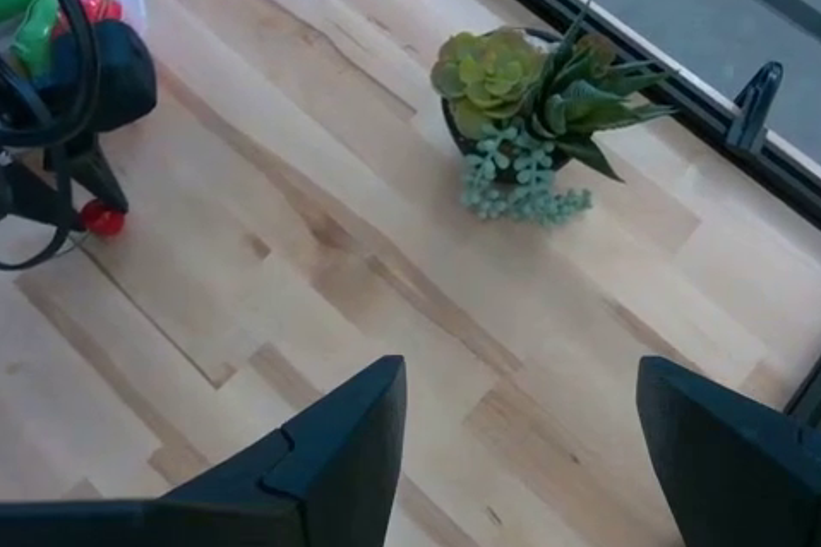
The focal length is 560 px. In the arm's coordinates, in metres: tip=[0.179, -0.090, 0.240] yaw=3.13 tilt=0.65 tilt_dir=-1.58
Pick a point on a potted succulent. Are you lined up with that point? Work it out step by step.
Potted succulent: at (533, 88)
Where the gripper would land if lowered vertically: (500, 433)
Error right in the picture ~ 0.018 m
Error up in the picture ~ 0.189 m
Picture right, in the arm's axes = (cos(yaw), sin(yaw)) = (cos(3.13), sin(3.13)) = (-1.000, 0.012)
Picture up, in the arm's axes = (-sin(yaw), cos(yaw)) = (-0.012, -1.000)
Move = error right * picture right + error up * picture up = 0.018 * (-1.000, 0.012) + 0.189 * (-0.012, -1.000) = (-0.020, -0.189) m
New position = tip + move = (0.179, -0.090) + (-0.020, -0.189) = (0.159, -0.279) m
Length of the move = sqrt((-0.020)**2 + (-0.189)**2) = 0.190 m
Lined up (within 0.02 m)? 0.190 >= 0.02, so no
